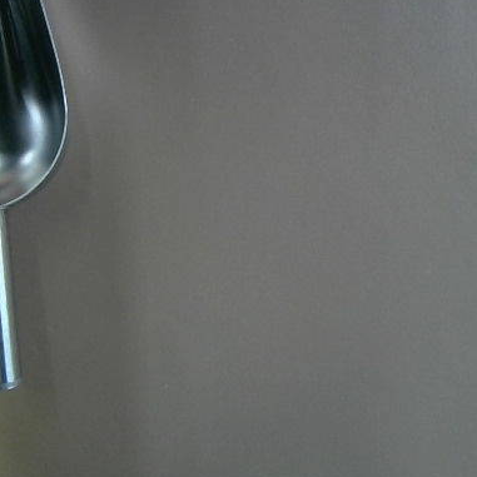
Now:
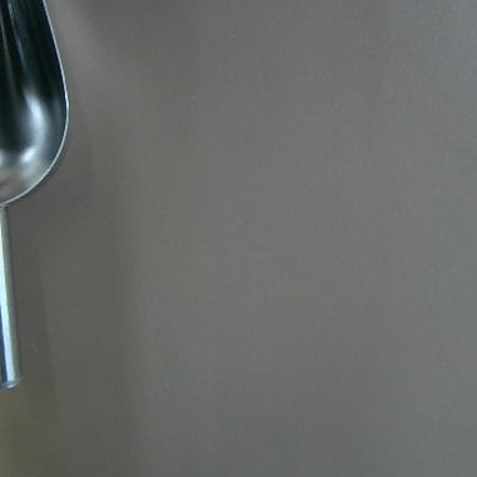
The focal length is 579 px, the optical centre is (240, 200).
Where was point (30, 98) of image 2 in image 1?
[29, 101]
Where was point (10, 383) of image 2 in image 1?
[10, 385]
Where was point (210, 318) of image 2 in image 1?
[209, 319]
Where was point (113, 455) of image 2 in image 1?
[112, 456]
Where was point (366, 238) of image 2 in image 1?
[363, 239]
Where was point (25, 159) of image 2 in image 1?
[24, 162]
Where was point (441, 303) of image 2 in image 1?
[438, 304]
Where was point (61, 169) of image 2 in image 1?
[60, 172]
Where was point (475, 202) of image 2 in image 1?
[471, 203]
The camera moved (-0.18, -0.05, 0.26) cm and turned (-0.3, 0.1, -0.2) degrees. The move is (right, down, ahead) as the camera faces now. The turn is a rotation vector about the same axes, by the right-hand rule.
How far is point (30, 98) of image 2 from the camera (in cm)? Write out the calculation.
In image 1: (29, 101)
Lens distortion: small
With the camera's turn undone = (29, 101) rotated by (0.3, -0.1, 0.2) degrees = (28, 97)
Shift in x = 28 − 30 = -2 px, too small to triangulate
Depth ≈ 30.4 cm
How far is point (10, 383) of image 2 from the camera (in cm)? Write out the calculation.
In image 1: (10, 385)
Lens distortion: small
With the camera's turn undone = (10, 385) rotated by (0.3, -0.1, 0.2) degrees = (9, 381)
Shift in y = 381 − 383 = -2 px, too small to triangulate
Depth ≈ 30.5 cm
